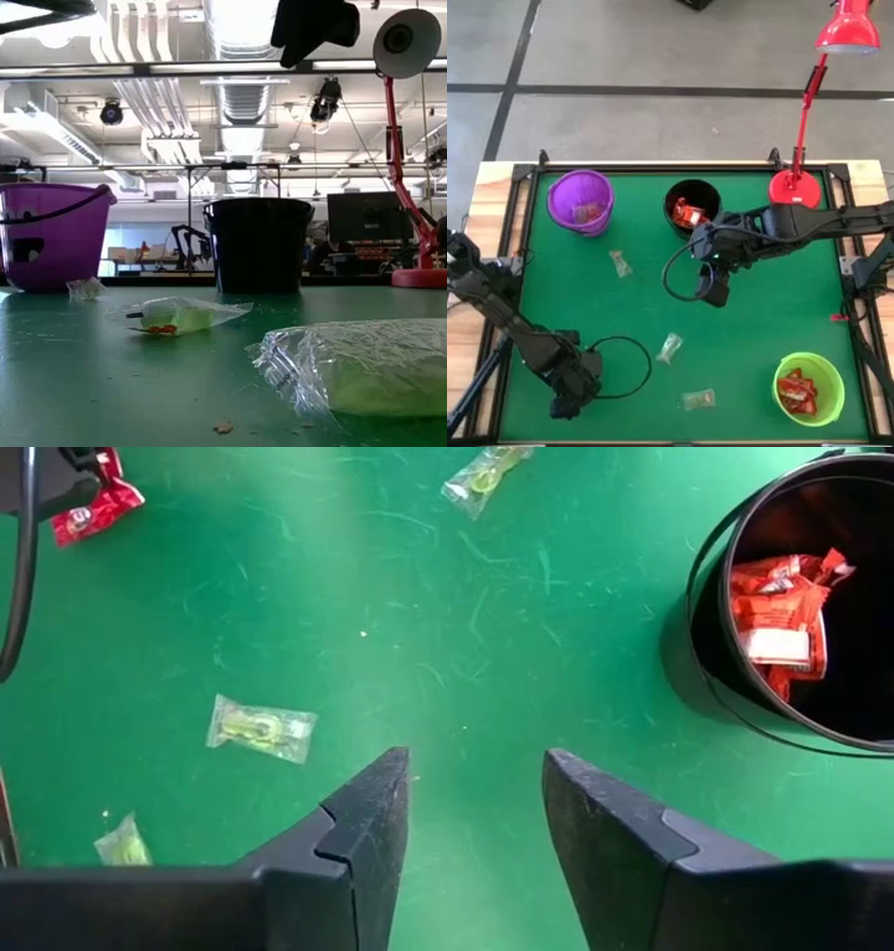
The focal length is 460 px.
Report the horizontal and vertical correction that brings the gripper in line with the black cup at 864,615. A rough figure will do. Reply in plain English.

25 cm to the right and 0 cm up.

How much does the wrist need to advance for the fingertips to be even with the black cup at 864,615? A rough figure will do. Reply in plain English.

19 cm along the approach axis.

